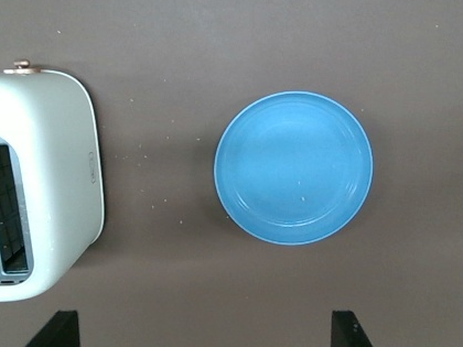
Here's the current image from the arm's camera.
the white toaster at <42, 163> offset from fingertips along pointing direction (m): 0.240
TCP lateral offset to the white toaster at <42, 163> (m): left by 0.170
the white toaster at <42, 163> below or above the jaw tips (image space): above
